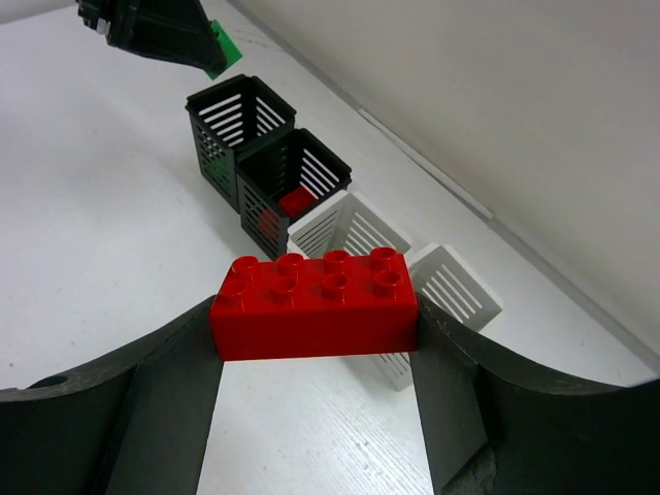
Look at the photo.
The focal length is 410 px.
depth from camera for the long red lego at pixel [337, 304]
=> ~12.7 cm
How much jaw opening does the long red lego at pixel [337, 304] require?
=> ~3.4 cm
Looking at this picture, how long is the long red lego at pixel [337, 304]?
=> ~6.4 cm
